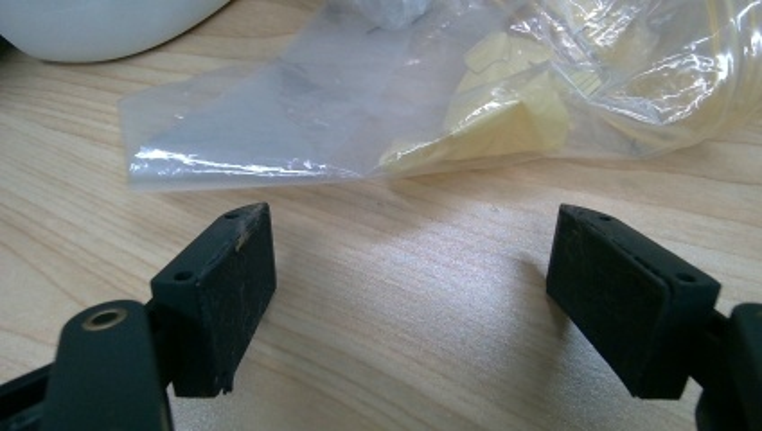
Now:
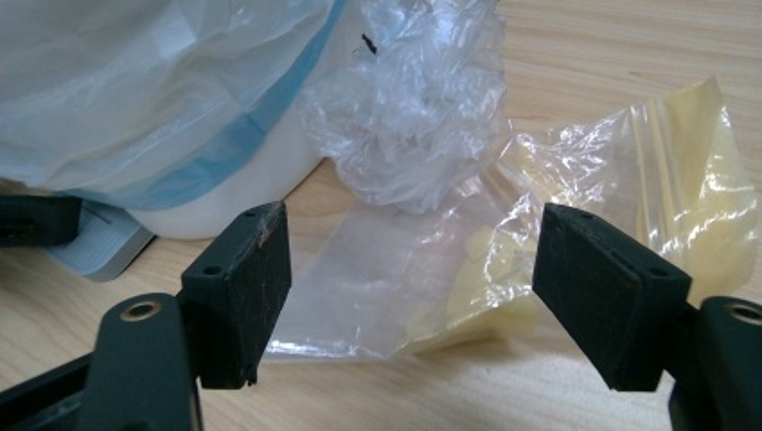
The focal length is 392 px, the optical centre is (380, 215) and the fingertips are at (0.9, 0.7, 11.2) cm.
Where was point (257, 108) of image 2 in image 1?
out of view
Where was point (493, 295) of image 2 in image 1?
[509, 97]
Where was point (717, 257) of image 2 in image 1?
out of view
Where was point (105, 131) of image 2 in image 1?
out of view
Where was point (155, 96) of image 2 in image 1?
out of view
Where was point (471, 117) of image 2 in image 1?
out of view
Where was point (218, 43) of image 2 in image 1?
out of view
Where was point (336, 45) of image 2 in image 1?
out of view
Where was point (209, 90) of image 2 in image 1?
out of view
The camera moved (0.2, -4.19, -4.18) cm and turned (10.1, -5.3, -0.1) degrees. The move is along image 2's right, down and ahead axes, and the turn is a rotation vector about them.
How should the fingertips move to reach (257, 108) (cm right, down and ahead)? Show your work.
In image 1: out of view, so can't triangulate
Estimated depth ≈ 15.0 cm
Right of the camera = (x - centre x) * depth / focal length = (257 - 380) * 15.0 / 392 = -4.7 cm
Down from the camera = (y - centre y) * depth / focal length = (108 - 215) * 15.0 / 392 = -4.1 cm
Offset = (right, down, depth) - fingertips = (-4.7, -4.1, 15.0) - (0.9, 0.7, 11.2) = (-5.6, -4.8, 3.8) cm
Between the fingers? no
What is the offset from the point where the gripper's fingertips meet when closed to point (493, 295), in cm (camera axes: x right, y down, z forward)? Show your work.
In image 1: (509, 97)
Lens distortion: small
Corrected for the turn = (509, 97) rotated by (-10.1, 5.3, 0.1) degrees = (545, 167)
Shift in y = 167 - 295 = -128 px
Pixels from centre = 167 - 215 = -48 px
Depth = (focal length * move down - pixels from centre * move ahead) / shift = (392 * (-4.19) - (-48) * (-4.18)) / (-128) = (-1642.48 - 200.64) / (-128) = -1843.12 / (-128) = 14.4 cm
Right of the camera = (x - centre x) * depth / focal length = (493 - 380) * 14.4 / 392 = 4.2 cm
Down from the camera = (y - centre y) * depth / focal length = (295 - 215) * 14.4 / 392 = 2.9 cm
Offset = (right, down, depth) - fingertips = (4.2, 2.9, 14.4) - (0.9, 0.7, 11.2) = (3.3, 2.2, 3.2) cm
Between the fingers? no
